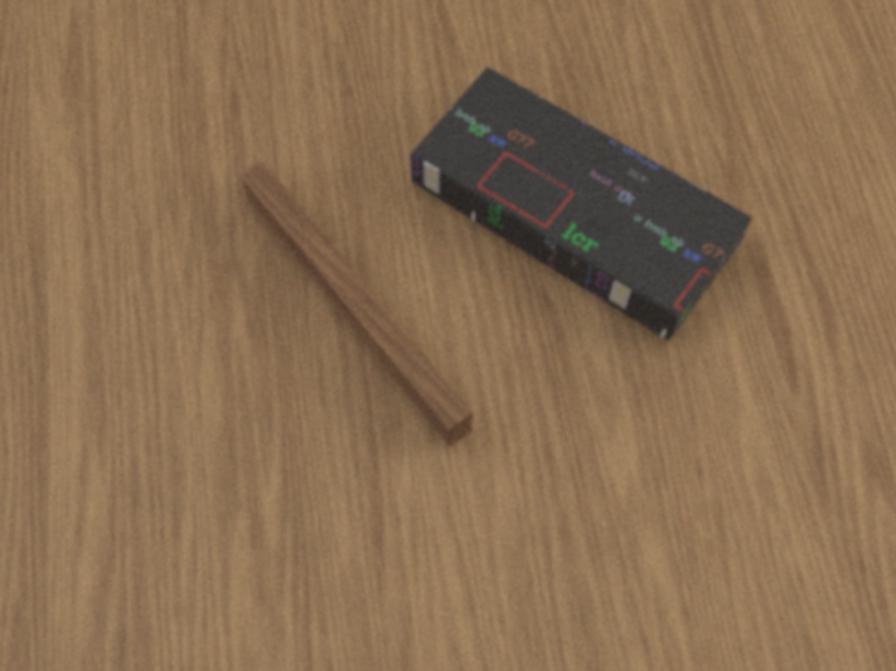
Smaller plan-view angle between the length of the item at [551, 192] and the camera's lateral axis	36°
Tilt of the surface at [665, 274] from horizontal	0°
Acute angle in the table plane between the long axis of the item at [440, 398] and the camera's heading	36°
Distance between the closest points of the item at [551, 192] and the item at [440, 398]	39 mm
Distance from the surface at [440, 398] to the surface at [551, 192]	78 mm
